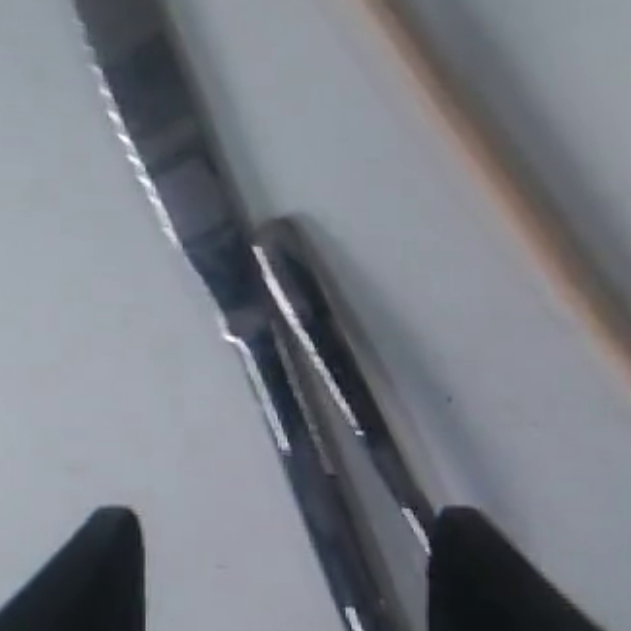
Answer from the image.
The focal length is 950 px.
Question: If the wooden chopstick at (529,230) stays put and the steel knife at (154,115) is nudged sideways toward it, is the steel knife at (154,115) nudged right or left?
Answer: right

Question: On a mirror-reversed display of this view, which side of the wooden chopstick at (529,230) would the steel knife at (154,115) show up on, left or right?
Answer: right

